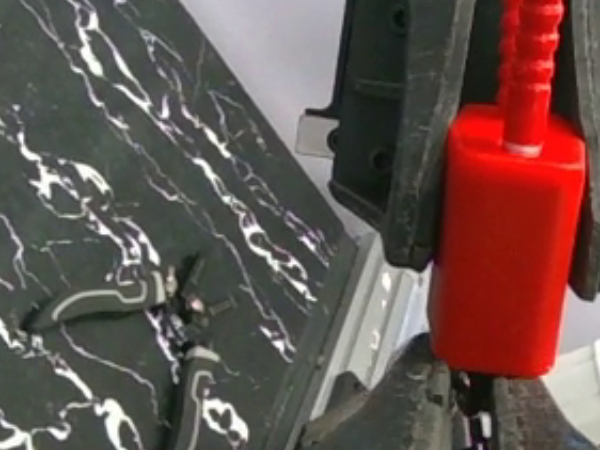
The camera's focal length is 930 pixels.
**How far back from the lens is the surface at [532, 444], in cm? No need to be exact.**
9 centimetres

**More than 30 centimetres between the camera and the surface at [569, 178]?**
no

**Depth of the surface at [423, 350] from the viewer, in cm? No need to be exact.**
13 centimetres

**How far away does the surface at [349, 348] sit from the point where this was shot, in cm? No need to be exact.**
77 centimetres

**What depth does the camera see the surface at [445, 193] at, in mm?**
123 millimetres

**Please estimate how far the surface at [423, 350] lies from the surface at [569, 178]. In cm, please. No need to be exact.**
4 centimetres

